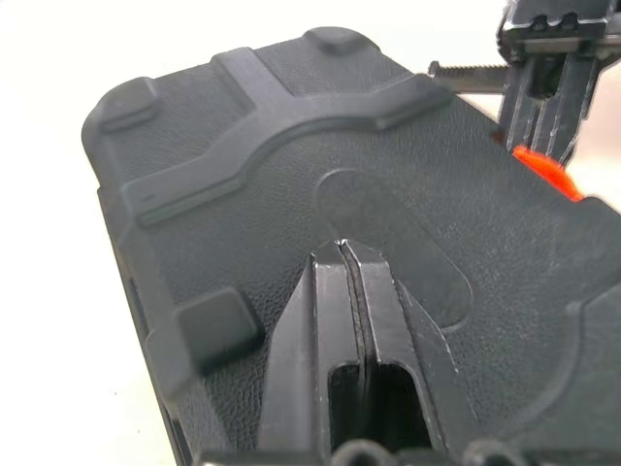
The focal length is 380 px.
straight-line distance the spot at (569, 383) to the spot at (172, 339) (millimeters): 108
the spot at (569, 383) vs the spot at (578, 217) nearer: spot at (569, 383)
straight-line distance the spot at (356, 189) to the spot at (530, 135) (millimeters): 71
depth reading for the spot at (155, 106) (millimeters): 176
the spot at (172, 339) camera range (millimeters): 109
the spot at (530, 135) depth estimate (millimeters): 145
